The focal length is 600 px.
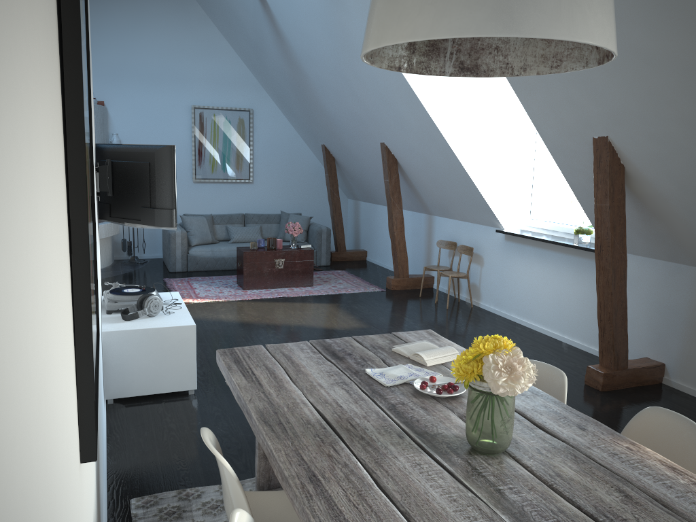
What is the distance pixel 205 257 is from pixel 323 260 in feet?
5.91

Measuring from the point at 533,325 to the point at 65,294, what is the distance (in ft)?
18.9

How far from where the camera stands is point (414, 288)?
7882 mm

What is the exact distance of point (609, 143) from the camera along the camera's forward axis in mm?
4138

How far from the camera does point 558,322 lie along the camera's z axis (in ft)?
19.0

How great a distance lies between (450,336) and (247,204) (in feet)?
17.3

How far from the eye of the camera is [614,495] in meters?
1.64

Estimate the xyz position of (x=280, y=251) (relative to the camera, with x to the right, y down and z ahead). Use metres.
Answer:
(-0.85, -0.12, 7.62)

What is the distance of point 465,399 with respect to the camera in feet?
7.43

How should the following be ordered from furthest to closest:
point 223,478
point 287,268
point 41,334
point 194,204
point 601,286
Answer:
point 194,204 > point 287,268 > point 601,286 > point 223,478 > point 41,334

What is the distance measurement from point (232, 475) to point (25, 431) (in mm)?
1439

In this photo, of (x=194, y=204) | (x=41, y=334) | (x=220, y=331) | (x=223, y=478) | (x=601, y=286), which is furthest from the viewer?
(x=194, y=204)

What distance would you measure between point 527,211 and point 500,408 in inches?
196

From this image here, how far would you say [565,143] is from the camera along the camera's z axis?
4.57 metres

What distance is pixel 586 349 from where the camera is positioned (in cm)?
545

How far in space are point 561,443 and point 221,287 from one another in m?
6.18

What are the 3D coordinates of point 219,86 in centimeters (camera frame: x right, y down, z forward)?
(-204, -277, 956)

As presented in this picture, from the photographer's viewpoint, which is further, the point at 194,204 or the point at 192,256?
the point at 194,204

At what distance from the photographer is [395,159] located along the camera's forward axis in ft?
24.6

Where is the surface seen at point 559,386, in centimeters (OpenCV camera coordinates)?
(89, 53, 254)

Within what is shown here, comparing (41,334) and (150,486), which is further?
(150,486)

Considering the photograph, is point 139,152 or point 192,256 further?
point 192,256

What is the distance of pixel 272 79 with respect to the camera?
358 inches
